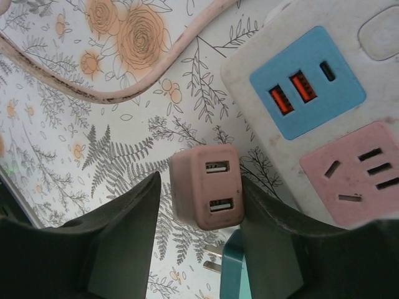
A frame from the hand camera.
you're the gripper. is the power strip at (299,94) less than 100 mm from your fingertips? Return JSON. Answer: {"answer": true}
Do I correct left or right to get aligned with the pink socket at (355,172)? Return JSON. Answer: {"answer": "right"}
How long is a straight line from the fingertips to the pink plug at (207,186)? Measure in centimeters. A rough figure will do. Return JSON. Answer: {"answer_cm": 3}
